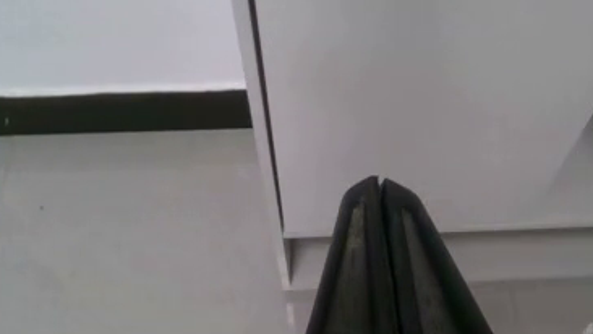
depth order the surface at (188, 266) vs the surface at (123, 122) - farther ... the surface at (123, 122)
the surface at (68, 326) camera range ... 64.5 centimetres
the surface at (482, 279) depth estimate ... 64.2 centimetres
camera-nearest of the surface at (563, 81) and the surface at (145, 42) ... the surface at (563, 81)
